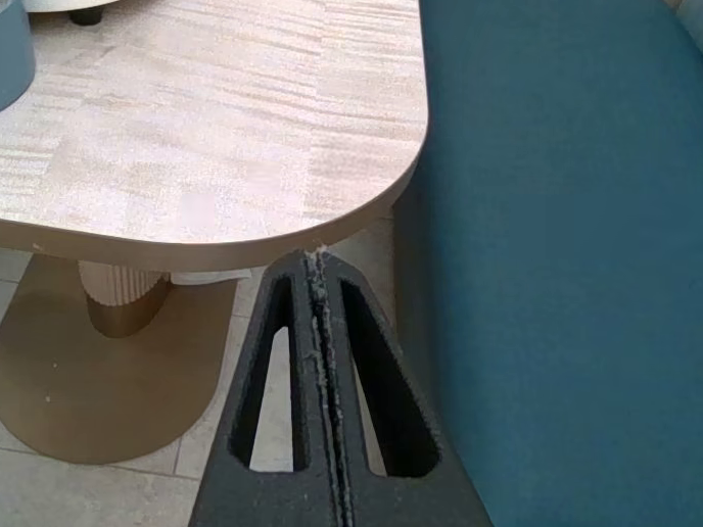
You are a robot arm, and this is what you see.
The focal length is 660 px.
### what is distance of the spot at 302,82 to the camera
15.5in

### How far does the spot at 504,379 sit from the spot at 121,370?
26.5in

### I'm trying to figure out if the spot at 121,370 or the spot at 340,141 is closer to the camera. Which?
The spot at 340,141

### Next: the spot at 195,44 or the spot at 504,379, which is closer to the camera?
The spot at 195,44

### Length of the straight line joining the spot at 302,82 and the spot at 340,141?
2.2in

